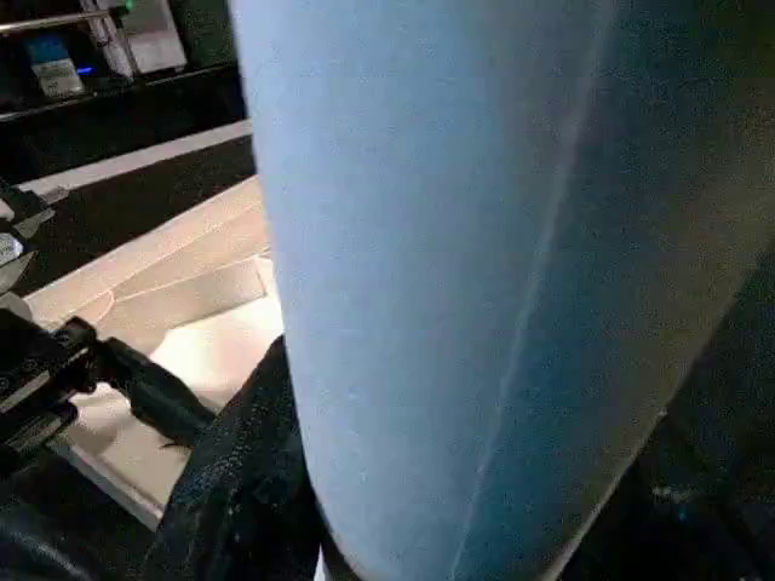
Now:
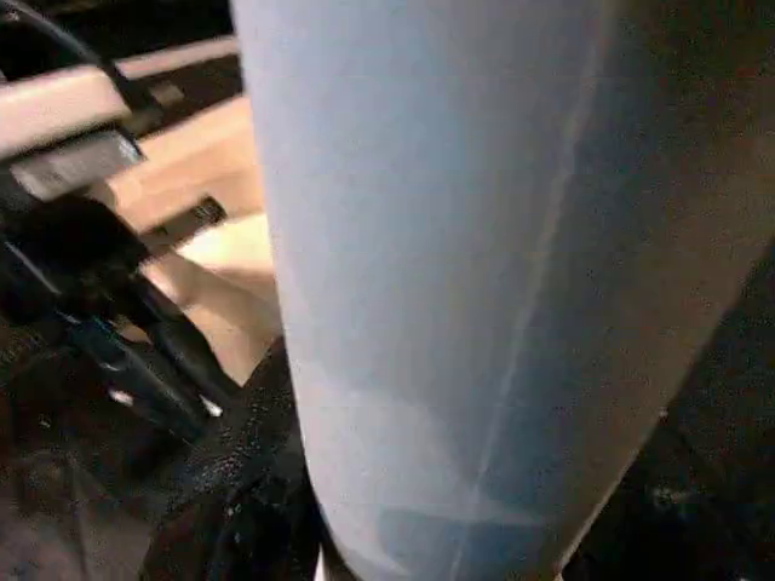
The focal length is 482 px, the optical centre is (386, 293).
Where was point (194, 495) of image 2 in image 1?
on the gripper
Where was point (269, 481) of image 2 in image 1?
on the gripper
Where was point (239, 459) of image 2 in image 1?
on the gripper
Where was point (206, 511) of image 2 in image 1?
on the gripper
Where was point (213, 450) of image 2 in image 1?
on the gripper
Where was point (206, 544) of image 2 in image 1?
on the gripper
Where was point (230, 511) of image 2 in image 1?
on the gripper
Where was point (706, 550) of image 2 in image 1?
on the gripper
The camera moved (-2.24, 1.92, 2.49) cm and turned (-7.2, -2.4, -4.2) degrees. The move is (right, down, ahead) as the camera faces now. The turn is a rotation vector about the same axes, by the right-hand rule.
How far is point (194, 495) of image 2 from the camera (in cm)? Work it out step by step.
Same point in image 1: it moves with the camera, so can't triangulate
Depth by eye ≈ 6.7 cm
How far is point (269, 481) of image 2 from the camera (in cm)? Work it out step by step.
Same point in image 1: it moves with the camera, so can't triangulate
Depth by eye ≈ 7.1 cm
